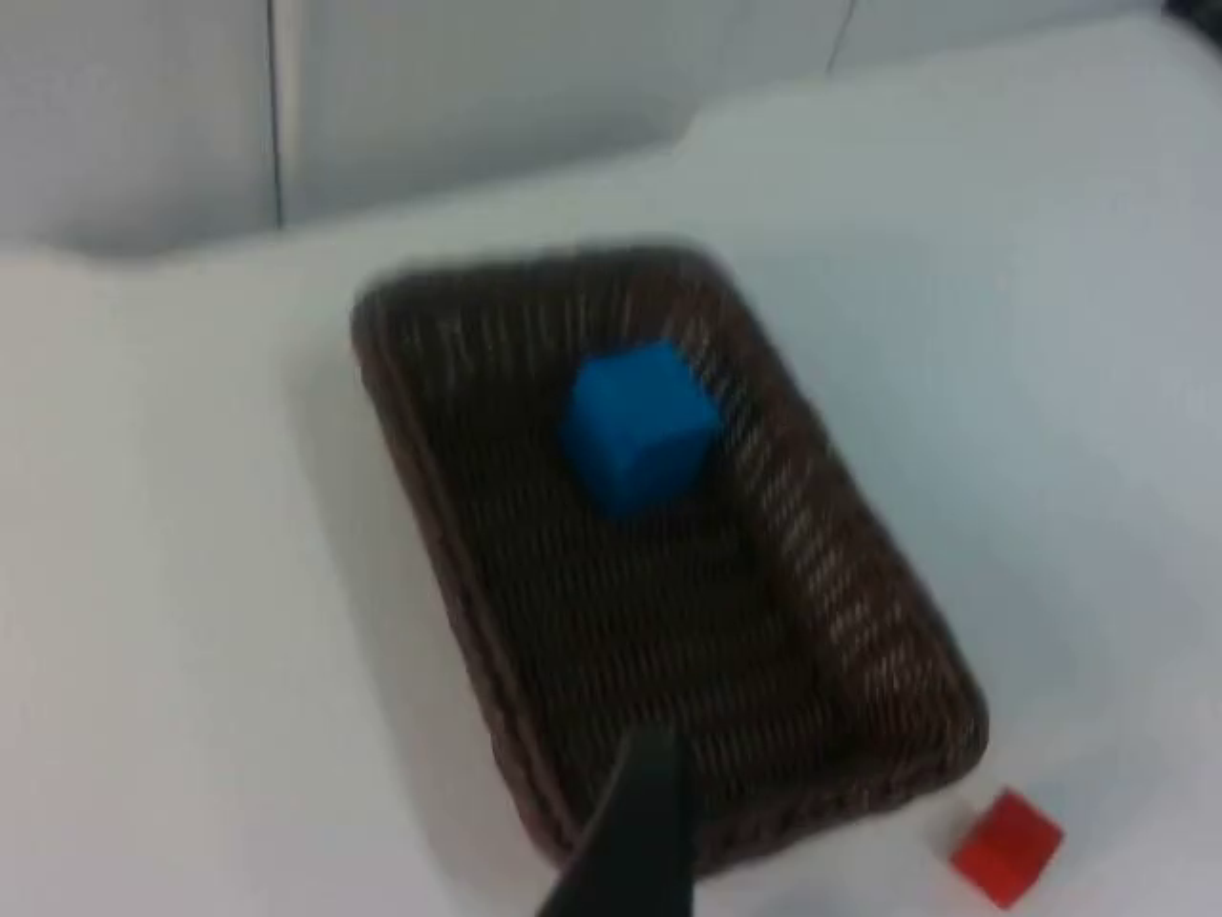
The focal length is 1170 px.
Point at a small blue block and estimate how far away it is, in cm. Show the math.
Location: (642, 425)
Endpoints: (595, 359), (681, 494)
Span in the image = √((681 - 595)² + (494 - 359)²) = 160 px
Actual span ≈ 7.6 cm
Distance from the camera = focal length × actual span / span in the image = 1170 × 7.6 / 160 = 55.6 cm
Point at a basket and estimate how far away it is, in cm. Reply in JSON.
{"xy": [753, 616], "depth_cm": 52.8}
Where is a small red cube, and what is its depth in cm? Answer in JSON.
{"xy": [1003, 854], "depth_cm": 46.2}
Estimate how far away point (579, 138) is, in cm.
74.8
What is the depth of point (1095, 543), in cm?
61.2
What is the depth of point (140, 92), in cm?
55.8
